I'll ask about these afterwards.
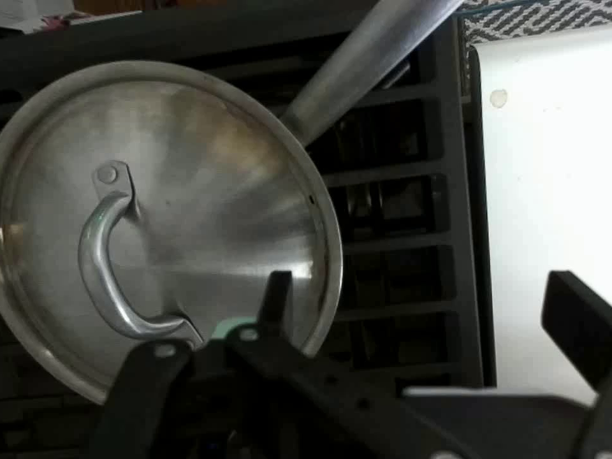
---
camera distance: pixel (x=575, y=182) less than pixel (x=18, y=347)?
Yes.
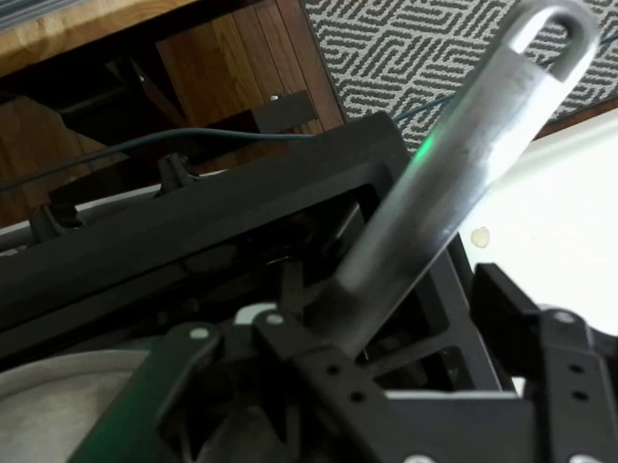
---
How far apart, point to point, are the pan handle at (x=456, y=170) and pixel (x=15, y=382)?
Approx. 15.1 cm.
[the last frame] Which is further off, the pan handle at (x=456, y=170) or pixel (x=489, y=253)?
Pixel (x=489, y=253).
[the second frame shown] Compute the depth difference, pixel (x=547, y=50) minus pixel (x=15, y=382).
Approx. 113.5 cm.
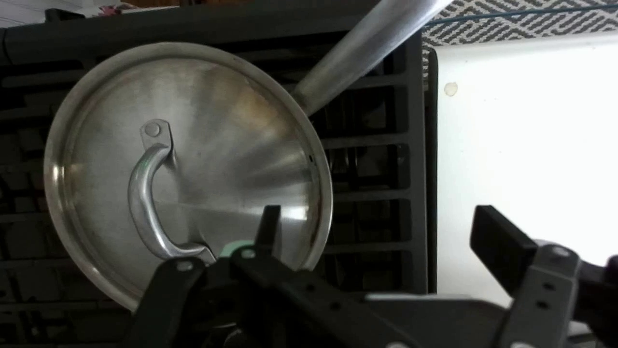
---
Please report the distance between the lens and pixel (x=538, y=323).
Approx. 7.6 cm.
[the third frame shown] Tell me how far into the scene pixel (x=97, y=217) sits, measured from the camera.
Approx. 23.8 cm.
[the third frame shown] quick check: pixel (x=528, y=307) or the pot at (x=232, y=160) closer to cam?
Pixel (x=528, y=307).
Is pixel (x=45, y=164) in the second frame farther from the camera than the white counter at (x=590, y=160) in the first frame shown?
Yes.
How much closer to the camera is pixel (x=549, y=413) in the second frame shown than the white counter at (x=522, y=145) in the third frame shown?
26.7 cm.
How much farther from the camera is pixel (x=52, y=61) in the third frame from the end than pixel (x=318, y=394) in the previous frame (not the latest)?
25.0 cm.
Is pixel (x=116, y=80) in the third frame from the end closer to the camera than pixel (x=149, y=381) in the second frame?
No.
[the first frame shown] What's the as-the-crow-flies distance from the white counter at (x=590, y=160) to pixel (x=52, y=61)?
Approx. 39.3 cm.
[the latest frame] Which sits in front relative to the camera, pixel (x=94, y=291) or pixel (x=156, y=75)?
Pixel (x=156, y=75).
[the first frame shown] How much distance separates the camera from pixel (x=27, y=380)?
Approx. 43.2 cm.
